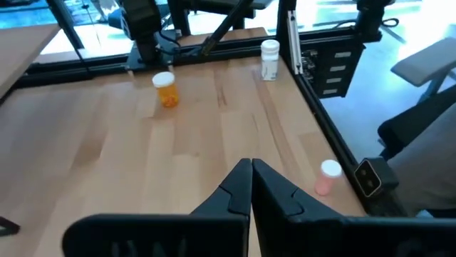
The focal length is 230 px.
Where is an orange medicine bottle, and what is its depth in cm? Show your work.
Location: (164, 81)
Endpoints: (161, 72), (168, 107)
Apparent span = √((168 - 161)² + (107 - 72)²) = 36 px
Physical span ≈ 7.5 cm
Distance from the camera = focal length · physical span / apparent span = 230 · 7.5 / 36 = 47.9 cm
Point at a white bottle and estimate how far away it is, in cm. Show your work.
Location: (269, 45)
Endpoints: (270, 39), (270, 80)
Apparent span = 80 - 39 = 41 px
Physical span ≈ 9.1 cm
Distance from the camera = focal length · physical span / apparent span = 230 · 9.1 / 41 = 51.0 cm
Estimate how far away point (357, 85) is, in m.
1.797
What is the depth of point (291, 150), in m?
0.415
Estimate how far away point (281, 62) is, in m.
0.616
